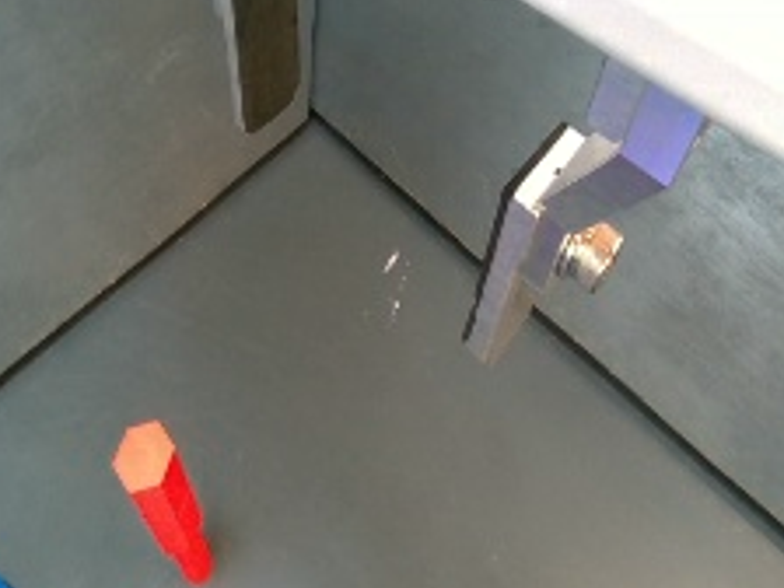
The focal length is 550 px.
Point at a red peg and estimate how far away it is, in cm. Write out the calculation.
Pixel: (148, 463)
Edge pixels: (146, 516), (193, 493)
Size in pixels = √((193 − 146)² + (516 − 493)²) = 52 px
Physical size ≈ 2.1 cm
Distance = focal length × physical size ÷ size in pixels = 550 × 2.1 ÷ 52 = 22.2 cm
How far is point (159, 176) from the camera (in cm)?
37.3
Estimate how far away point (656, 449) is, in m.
0.314
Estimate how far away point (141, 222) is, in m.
0.369
